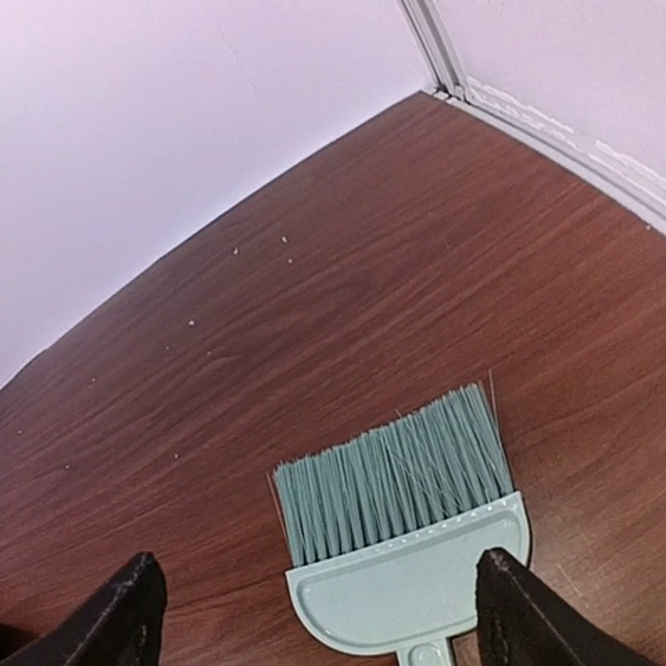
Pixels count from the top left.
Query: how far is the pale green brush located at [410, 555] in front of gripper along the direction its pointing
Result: 7.7 cm
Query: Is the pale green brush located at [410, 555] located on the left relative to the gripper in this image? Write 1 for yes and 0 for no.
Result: 0
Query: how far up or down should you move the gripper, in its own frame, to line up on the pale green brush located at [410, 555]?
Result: down 8.8 cm
